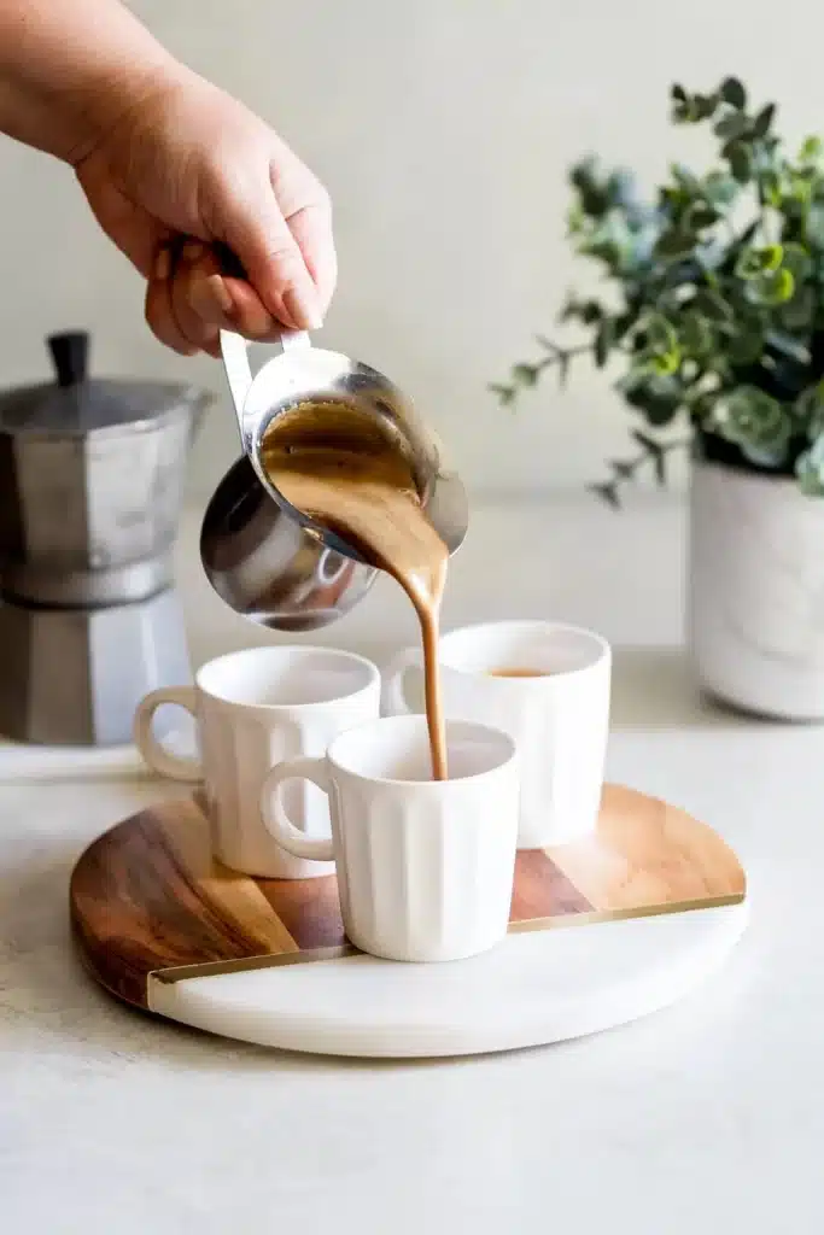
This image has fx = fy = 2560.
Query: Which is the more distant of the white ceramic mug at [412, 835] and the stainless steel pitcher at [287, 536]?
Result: The stainless steel pitcher
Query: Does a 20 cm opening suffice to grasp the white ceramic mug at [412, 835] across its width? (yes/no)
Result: Yes
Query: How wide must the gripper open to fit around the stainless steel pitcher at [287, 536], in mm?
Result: 105 mm
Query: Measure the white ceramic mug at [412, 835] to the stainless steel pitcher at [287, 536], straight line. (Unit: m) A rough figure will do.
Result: 0.20 m
